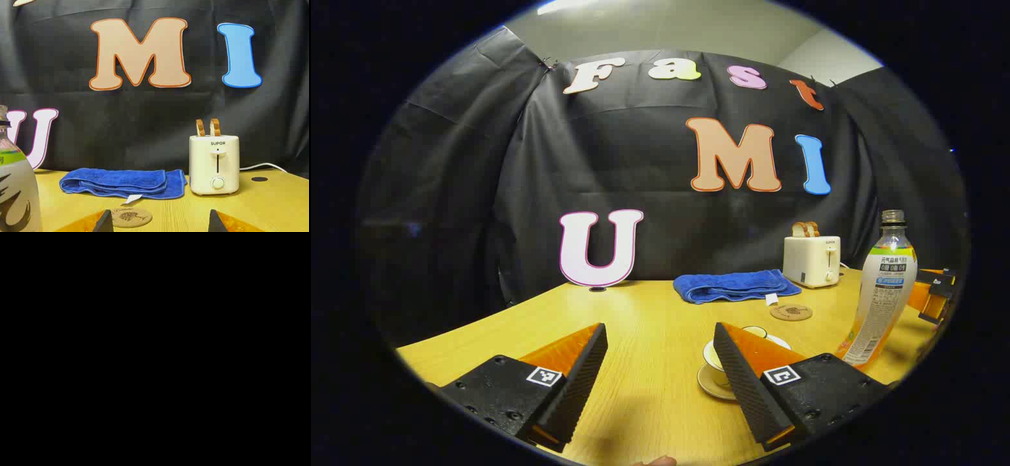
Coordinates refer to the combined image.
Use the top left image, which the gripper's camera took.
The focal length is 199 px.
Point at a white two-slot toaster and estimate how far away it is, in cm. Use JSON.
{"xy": [213, 164], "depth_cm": 42.3}
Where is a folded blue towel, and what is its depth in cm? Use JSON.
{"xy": [121, 182], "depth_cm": 48.0}
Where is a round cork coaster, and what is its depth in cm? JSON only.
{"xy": [131, 217], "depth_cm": 31.8}
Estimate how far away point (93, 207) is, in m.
0.361
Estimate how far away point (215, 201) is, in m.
0.389
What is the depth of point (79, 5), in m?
0.663
